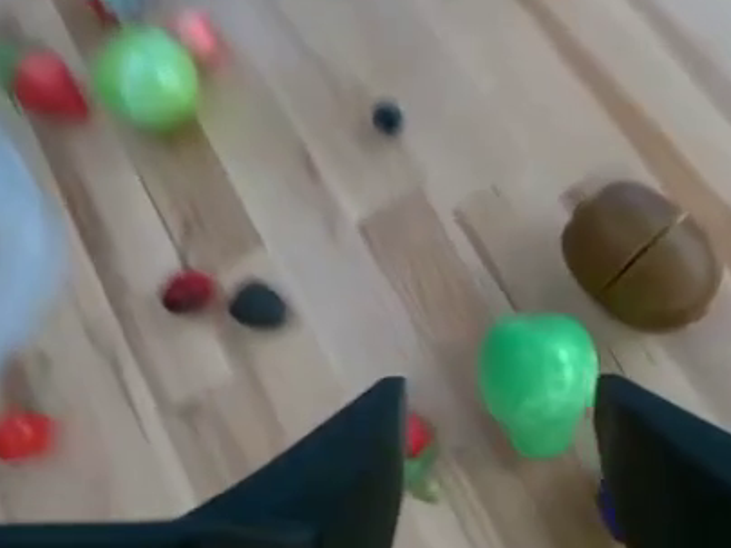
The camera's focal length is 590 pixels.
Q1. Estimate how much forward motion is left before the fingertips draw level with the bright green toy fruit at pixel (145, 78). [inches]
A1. approximately 8.3 inches

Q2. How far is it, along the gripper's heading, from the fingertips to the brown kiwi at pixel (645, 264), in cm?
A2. approximately 12.0 centimetres

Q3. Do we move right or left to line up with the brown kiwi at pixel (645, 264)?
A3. right

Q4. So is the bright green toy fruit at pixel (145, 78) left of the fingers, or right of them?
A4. left

